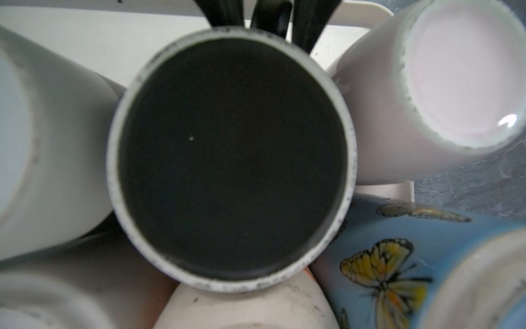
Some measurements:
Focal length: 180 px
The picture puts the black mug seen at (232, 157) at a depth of 60 millimeters.
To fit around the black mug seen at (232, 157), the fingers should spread 77 millimeters.
